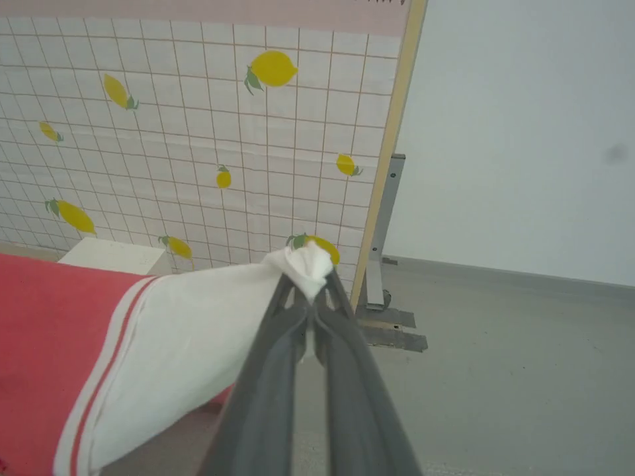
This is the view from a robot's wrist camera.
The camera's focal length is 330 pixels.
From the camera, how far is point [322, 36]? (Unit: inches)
18.4 in
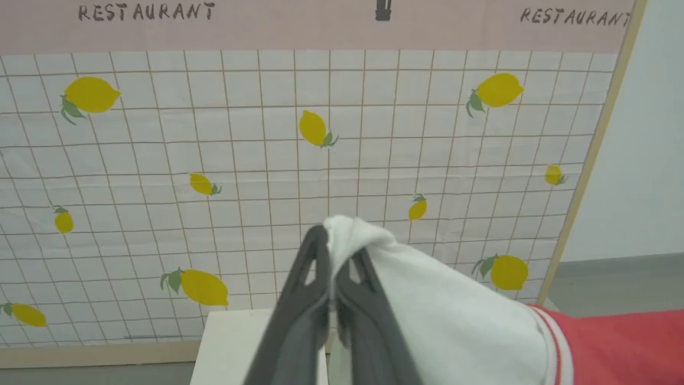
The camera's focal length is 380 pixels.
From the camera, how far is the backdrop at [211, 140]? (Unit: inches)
21.7 in
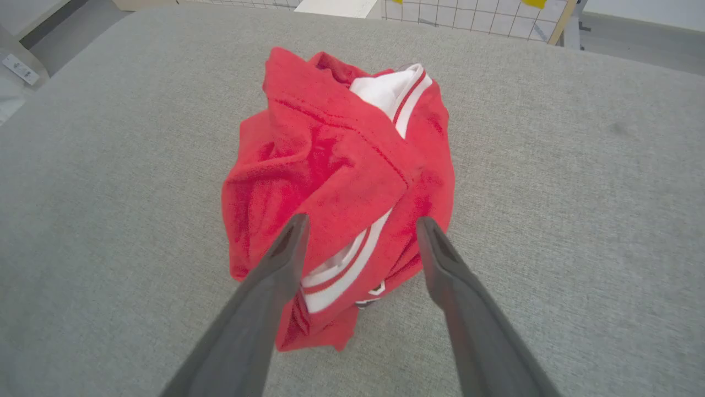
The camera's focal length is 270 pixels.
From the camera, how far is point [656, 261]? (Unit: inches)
6.1 in
